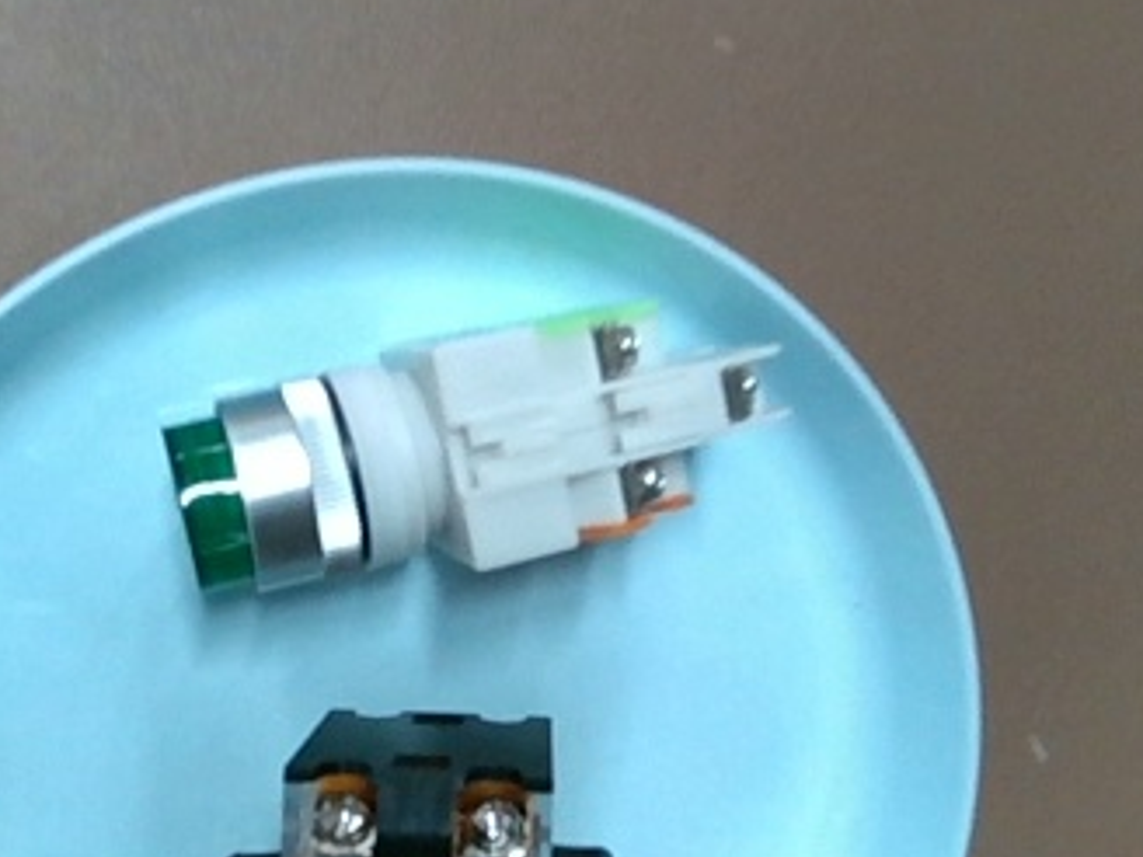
Would you need to add to the light blue plate at [8, 743]'s x-coordinate to reach the centre's x?
Answer: yes
If this image were projected onto a see-through screen, is the light blue plate at [8, 743] on the right or left for viewers behind the screen?
Answer: right
